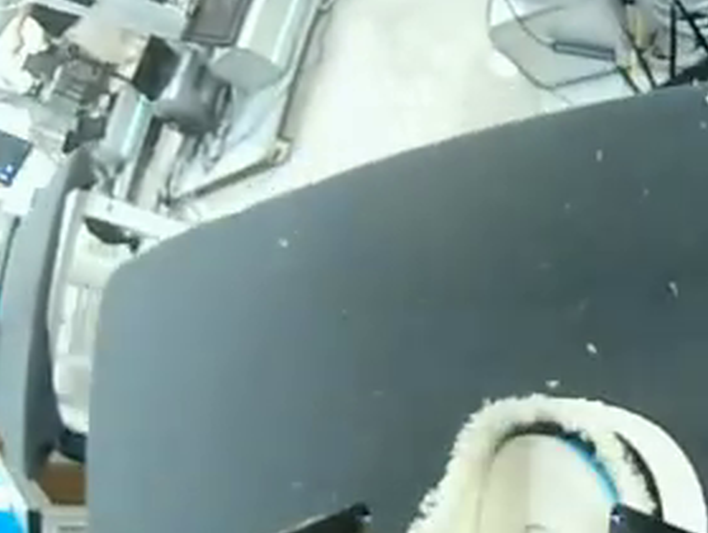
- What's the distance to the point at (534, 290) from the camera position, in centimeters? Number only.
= 18.8
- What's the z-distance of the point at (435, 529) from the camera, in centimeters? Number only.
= 13.5
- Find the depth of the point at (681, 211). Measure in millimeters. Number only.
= 154
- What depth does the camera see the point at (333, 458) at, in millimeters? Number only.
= 240
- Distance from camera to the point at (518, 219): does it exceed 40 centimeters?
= No
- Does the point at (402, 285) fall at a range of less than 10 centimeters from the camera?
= No
